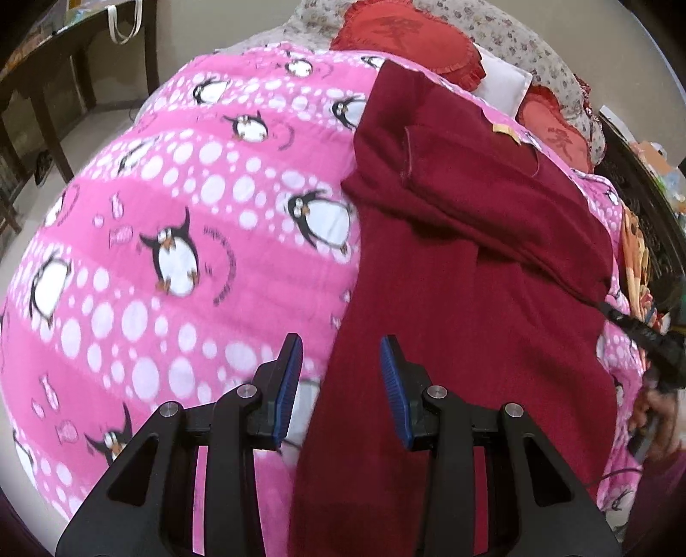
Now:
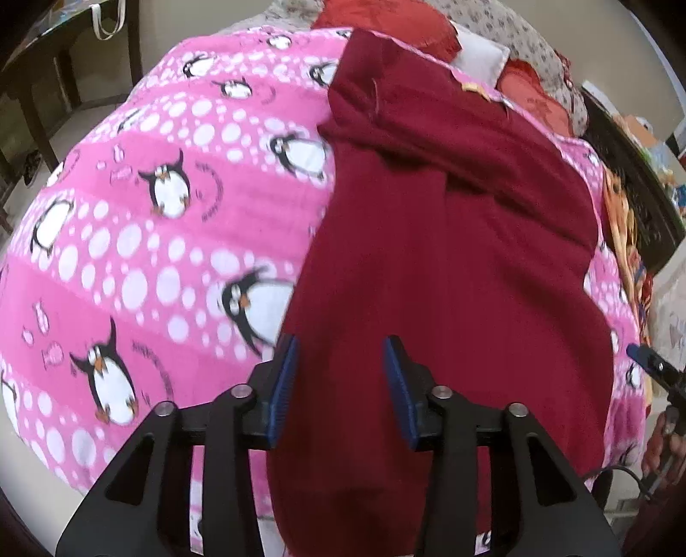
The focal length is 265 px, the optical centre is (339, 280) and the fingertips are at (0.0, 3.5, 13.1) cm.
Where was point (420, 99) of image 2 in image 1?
[452, 150]
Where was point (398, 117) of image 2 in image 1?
[431, 178]
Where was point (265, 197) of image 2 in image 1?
[283, 277]
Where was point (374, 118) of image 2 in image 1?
[406, 182]
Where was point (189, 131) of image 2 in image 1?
[196, 183]
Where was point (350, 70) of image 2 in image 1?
[379, 113]
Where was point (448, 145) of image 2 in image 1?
[481, 212]
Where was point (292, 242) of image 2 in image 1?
[313, 336]
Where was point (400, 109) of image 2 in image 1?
[432, 165]
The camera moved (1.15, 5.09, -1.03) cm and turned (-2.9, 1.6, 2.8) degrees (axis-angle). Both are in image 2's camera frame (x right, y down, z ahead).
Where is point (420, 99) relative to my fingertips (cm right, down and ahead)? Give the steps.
In image 1: (452, 150)
Lens distortion: too large to triangulate
Depth ≈ 22.5 cm
Right of the camera ≈ 8.7 cm
Down from the camera ≈ -19.4 cm
From the fingertips = (right, down, depth) − fingertips = (8.7, -19.4, 22.5) − (0.0, 3.5, 13.1) = (8.7, -22.9, 9.4) cm
Between the fingers? no
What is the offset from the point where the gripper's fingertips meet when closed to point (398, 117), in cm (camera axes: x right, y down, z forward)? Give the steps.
In image 1: (431, 178)
Lens distortion: too large to triangulate
Depth ≈ 19.9 cm
Right of the camera ≈ 5.2 cm
Down from the camera ≈ -14.5 cm
From the fingertips = (right, down, depth) − fingertips = (5.2, -14.5, 19.9) − (0.0, 3.5, 13.1) = (5.2, -18.0, 6.8) cm
Between the fingers? no
